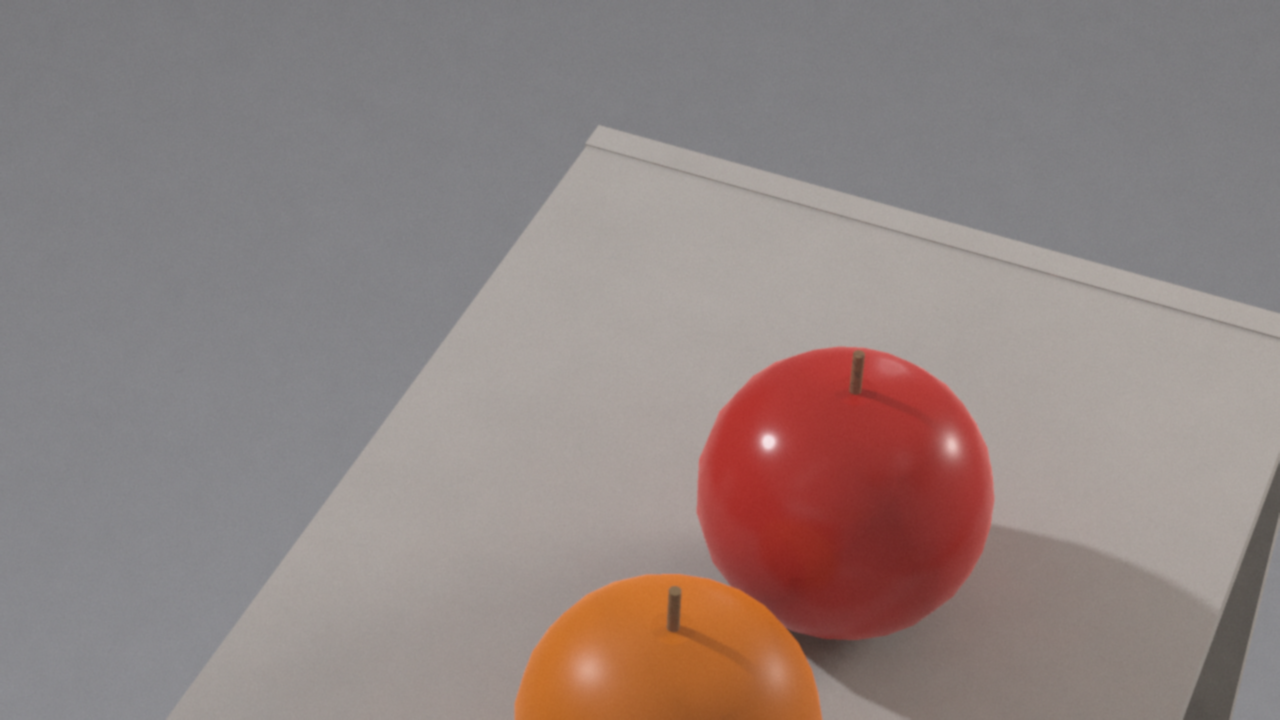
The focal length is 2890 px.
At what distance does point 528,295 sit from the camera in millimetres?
711

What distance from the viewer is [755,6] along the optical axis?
289.0 centimetres

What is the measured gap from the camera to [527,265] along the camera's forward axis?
2.362 feet

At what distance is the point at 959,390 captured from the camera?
0.689 metres

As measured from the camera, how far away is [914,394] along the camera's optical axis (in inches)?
23.70

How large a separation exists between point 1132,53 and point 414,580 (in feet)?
7.553

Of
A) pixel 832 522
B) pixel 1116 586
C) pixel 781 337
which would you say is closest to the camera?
pixel 832 522

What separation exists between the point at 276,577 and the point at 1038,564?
170 millimetres

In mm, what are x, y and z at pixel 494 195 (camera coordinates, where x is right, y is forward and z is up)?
(-134, 2648, 151)

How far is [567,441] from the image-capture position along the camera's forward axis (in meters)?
0.672

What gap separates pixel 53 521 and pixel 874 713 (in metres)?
1.781

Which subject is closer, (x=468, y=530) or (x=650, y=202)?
(x=468, y=530)

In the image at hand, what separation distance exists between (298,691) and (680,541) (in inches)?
3.71

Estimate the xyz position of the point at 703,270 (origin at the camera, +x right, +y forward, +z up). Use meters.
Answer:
(0.016, 0.721, 0.022)

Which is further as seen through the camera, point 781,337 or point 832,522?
point 781,337

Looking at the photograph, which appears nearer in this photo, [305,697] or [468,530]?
[305,697]

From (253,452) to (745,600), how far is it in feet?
6.063

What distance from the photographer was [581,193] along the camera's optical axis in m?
0.743

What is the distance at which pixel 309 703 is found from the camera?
0.609 m

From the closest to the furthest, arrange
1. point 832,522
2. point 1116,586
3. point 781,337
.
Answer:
point 832,522 < point 1116,586 < point 781,337

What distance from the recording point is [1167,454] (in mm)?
675

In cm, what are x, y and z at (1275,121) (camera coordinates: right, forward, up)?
(61.0, 276.9, 22.9)

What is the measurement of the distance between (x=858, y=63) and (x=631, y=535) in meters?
2.208
